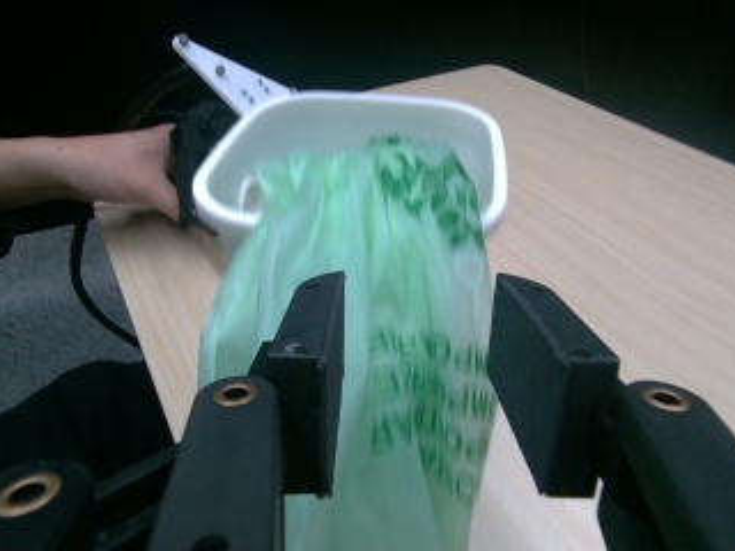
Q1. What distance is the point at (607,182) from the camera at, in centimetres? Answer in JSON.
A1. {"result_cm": 50.6}

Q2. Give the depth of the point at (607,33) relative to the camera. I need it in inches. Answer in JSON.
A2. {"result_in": 59.8}

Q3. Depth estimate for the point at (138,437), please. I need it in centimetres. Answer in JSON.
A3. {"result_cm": 37.1}

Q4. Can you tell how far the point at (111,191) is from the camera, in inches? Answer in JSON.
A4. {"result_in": 15.1}

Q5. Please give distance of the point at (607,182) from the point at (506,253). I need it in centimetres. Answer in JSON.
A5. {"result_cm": 17.5}

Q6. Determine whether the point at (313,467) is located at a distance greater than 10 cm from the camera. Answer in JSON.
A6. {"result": false}

